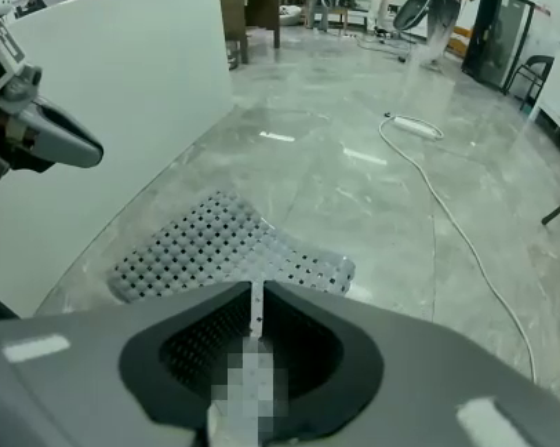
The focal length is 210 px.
The marble floor at (408, 202) — depth? (Unit: centimetres)
56.6

what depth is the perforated bath mat at (213, 246) at
(Unit: centimetres)
45.9

Tell me the distance from the viewpoint to the spot at pixel (290, 251). (Unit: centimetres)
48.3

Could you check which is nearer to the camera, the spot at pixel (316, 257) or the spot at pixel (138, 163)?
spot at pixel (316, 257)

Need the camera-distance difference: the spot at pixel (272, 13) minus the spot at pixel (240, 221). (Unit: centimetres)
87.5

